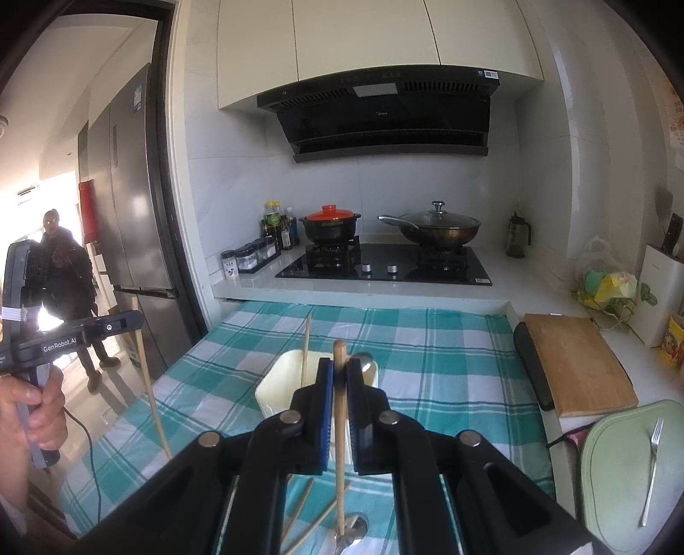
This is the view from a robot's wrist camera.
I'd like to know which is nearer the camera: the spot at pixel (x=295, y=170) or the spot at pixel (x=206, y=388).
The spot at pixel (x=206, y=388) is in front.
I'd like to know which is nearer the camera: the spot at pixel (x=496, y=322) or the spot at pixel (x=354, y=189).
The spot at pixel (x=496, y=322) is in front.
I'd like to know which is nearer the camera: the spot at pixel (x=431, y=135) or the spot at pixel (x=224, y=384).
The spot at pixel (x=224, y=384) is in front.
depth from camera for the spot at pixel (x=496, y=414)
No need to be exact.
0.38 meters.
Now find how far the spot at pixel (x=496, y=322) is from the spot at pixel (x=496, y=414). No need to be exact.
Somewhere around 0.33 meters.
